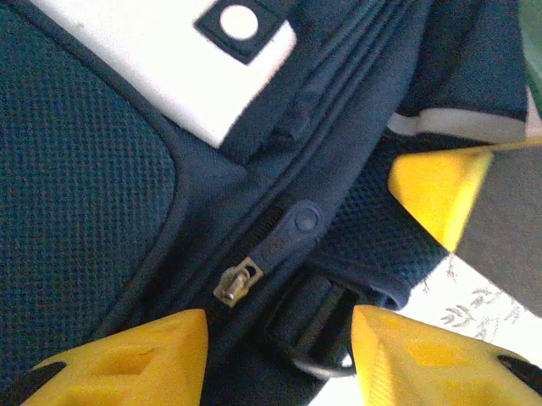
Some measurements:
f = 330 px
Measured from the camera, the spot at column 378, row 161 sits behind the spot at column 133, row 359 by 0.07 meters.
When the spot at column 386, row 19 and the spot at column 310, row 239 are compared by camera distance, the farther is the spot at column 386, row 19.
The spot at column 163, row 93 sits 0.11 meters from the camera.
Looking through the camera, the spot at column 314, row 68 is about 0.13 meters away.
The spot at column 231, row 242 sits 0.11 meters from the camera.
